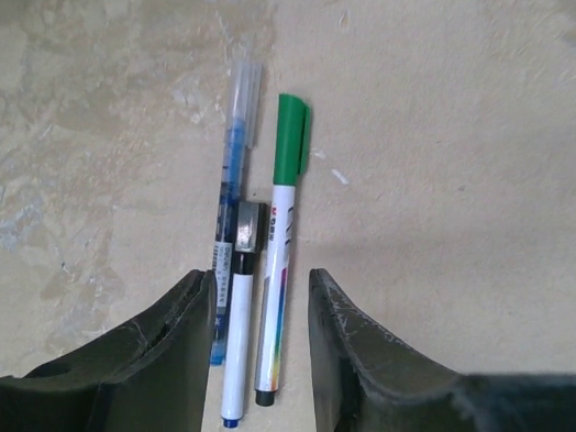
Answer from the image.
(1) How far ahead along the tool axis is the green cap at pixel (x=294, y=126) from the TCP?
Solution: around 8.7 cm
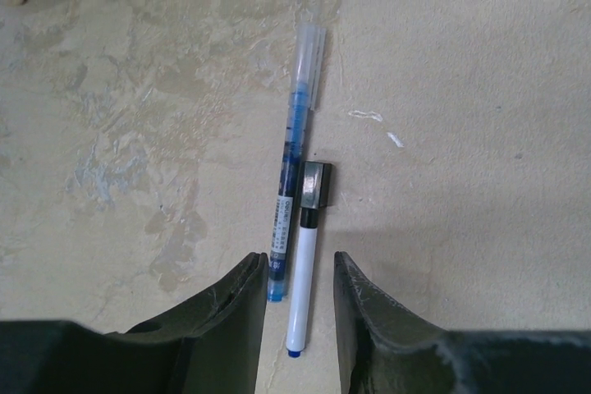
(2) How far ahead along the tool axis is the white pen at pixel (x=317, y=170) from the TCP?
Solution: around 4.4 cm
